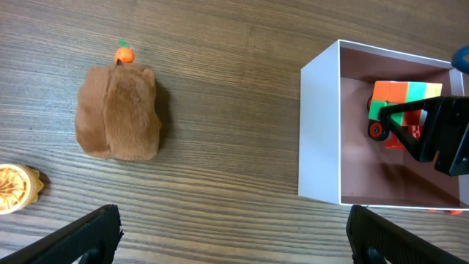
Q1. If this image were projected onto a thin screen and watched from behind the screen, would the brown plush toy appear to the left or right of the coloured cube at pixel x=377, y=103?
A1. right

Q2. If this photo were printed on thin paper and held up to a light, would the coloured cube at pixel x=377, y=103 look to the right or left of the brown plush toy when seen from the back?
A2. left

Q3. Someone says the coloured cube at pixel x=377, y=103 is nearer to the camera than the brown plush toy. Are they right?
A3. no

